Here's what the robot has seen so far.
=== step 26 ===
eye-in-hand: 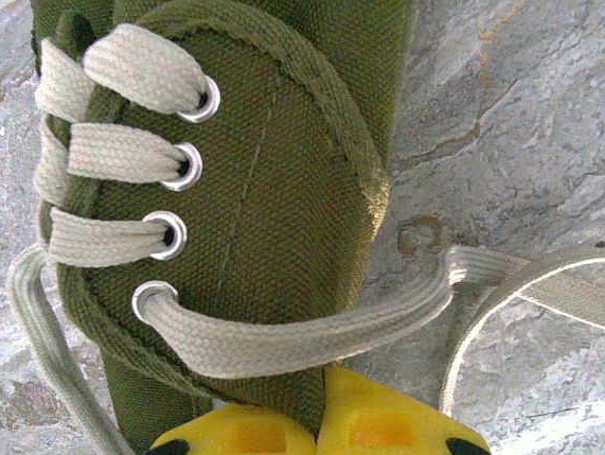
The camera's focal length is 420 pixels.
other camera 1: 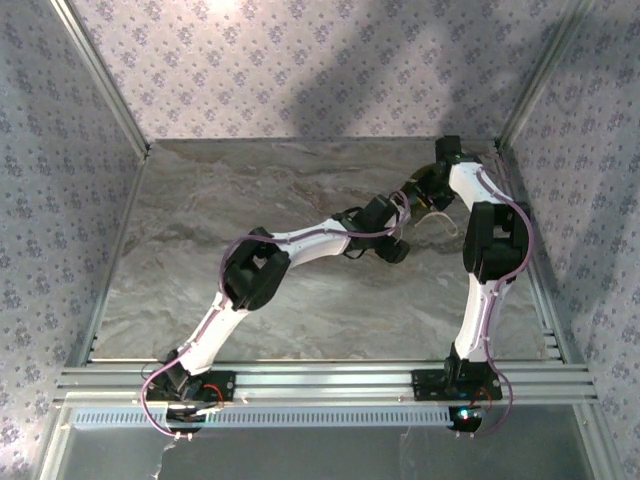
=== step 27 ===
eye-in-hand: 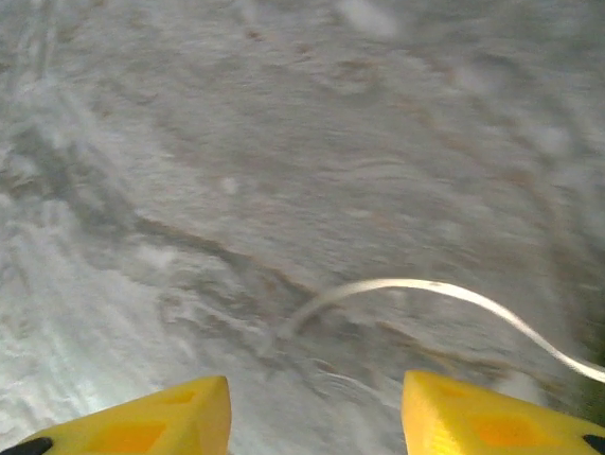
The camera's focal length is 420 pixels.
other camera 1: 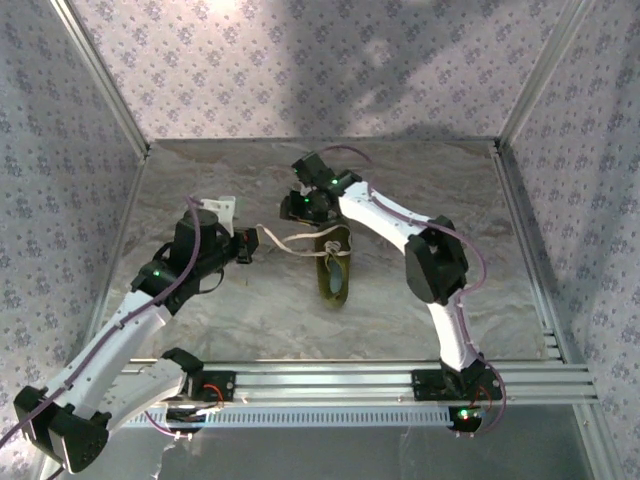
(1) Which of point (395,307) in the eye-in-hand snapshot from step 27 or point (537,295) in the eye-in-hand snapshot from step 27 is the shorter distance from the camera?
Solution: point (537,295) in the eye-in-hand snapshot from step 27
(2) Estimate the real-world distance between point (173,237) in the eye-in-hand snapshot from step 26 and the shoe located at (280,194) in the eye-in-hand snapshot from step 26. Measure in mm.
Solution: around 21 millimeters
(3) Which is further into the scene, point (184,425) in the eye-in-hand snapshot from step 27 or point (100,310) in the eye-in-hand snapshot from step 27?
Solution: point (100,310) in the eye-in-hand snapshot from step 27
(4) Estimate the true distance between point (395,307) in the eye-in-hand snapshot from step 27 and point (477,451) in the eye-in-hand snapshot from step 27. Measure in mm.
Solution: around 139 millimeters
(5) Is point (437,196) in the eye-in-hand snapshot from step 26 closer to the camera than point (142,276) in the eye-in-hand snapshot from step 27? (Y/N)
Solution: Y
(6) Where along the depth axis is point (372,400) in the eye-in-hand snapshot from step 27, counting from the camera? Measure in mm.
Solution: around 208 millimeters
